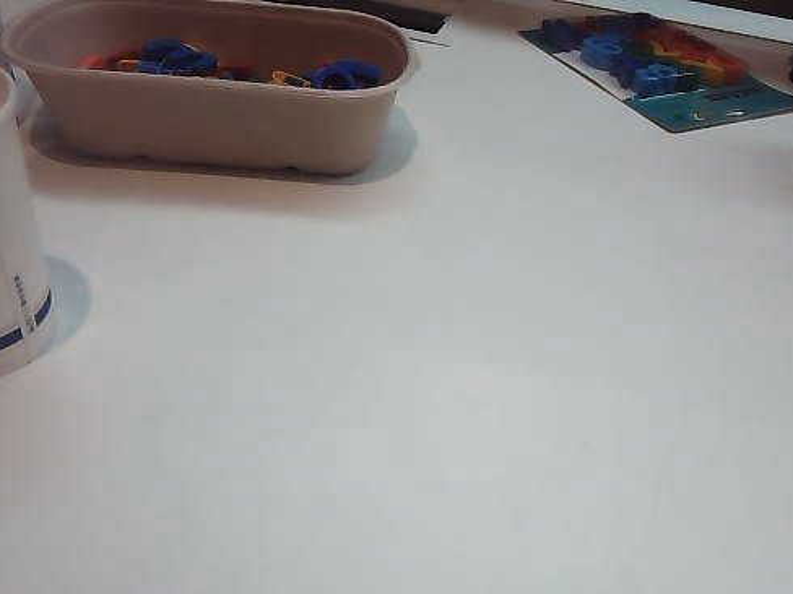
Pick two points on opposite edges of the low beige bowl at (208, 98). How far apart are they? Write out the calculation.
Physical span ≈ 15.8 cm
Edge pixels: (21, 69), (395, 96)
Apparent span = √((395 − 21)² + (96 − 69)²) = 375 px
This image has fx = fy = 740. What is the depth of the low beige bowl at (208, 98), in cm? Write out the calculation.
Distance = focal length × physical span / apparent span = 740 × 15.8 / 375 = 31.2 cm
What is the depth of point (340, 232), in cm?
33.4
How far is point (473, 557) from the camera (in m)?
0.217
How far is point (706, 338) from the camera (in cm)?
30.7
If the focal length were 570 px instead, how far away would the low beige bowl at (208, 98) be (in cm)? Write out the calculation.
Distance = focal length × physical span / apparent span = 570 × 15.8 / 375 = 24.0 cm
